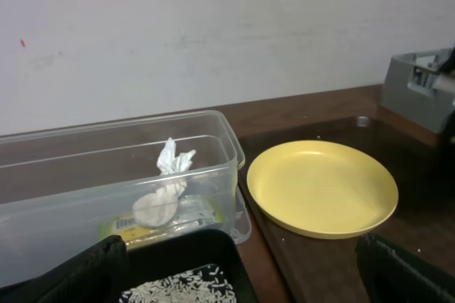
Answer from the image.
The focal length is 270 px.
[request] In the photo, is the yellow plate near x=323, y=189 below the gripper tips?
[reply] No.
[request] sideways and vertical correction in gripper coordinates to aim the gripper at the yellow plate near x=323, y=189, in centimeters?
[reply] Right: 10.9 centimeters; down: 13.0 centimeters.
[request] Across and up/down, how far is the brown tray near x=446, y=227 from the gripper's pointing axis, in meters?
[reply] Right: 0.229 meters; down: 0.135 meters.
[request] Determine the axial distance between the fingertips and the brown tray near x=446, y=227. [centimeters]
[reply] 16.3 centimeters.
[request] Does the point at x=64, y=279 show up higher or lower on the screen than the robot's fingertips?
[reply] Lower.
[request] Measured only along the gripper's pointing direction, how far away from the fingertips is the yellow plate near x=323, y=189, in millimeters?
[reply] 229 millimeters.
